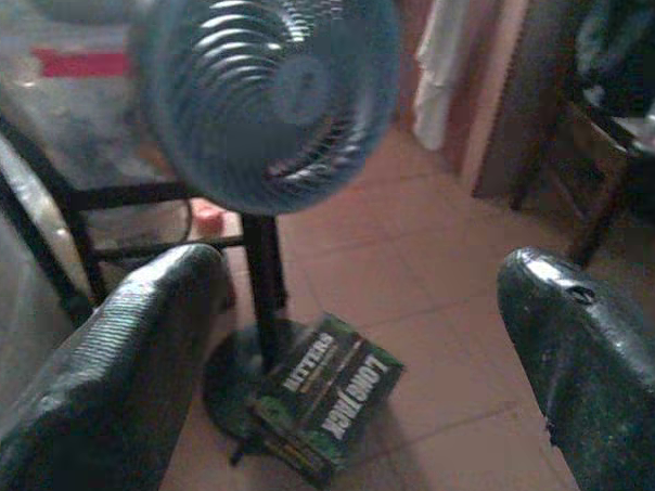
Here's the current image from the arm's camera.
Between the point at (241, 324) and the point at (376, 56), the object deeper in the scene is the point at (241, 324).
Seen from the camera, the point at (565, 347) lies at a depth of 7.3 cm.
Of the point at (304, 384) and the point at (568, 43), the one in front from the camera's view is the point at (304, 384).
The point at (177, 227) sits 95.5 cm from the camera.
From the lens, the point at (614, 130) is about 88.8 cm away.
